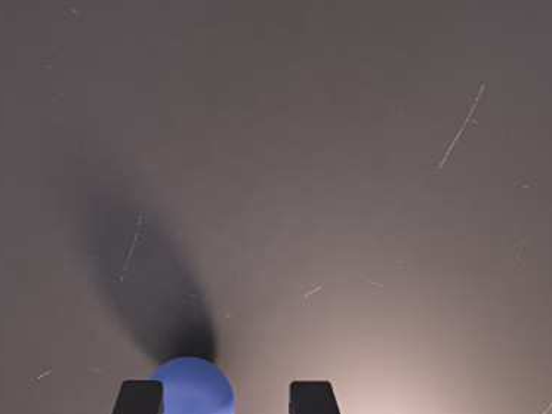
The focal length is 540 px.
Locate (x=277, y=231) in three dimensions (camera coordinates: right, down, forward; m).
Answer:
(0.000, 0.014, 0.305)

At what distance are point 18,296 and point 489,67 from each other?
0.974 ft

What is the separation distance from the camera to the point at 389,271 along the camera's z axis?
0.312m

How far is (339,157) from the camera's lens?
287mm

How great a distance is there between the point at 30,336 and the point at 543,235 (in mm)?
312

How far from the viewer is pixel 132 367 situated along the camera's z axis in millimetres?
346

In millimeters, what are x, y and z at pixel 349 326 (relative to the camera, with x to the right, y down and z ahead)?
(43, 71, 327)

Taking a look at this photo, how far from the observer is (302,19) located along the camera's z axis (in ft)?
0.859

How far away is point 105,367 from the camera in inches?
13.64

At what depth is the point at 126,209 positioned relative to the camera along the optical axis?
30.3cm

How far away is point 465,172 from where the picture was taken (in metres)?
0.288

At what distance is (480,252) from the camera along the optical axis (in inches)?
12.01
